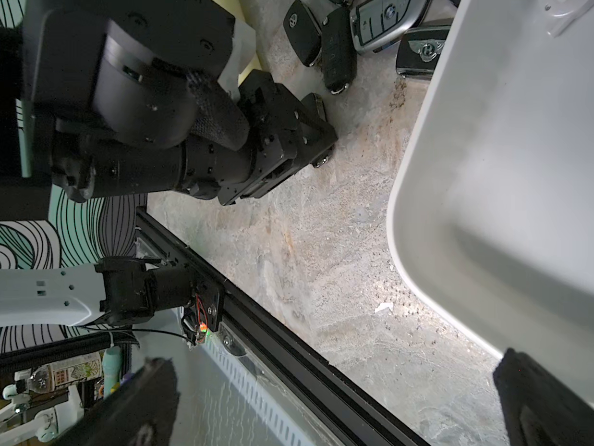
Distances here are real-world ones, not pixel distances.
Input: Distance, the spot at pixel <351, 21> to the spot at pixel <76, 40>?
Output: 229 mm
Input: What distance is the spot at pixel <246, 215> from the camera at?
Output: 435 mm
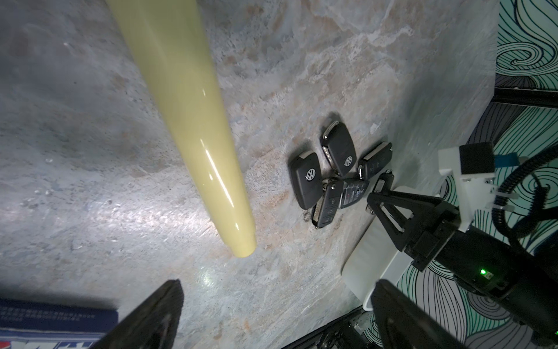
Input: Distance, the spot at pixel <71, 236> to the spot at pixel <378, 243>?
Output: 403 mm
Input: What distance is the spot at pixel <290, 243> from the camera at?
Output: 254 mm
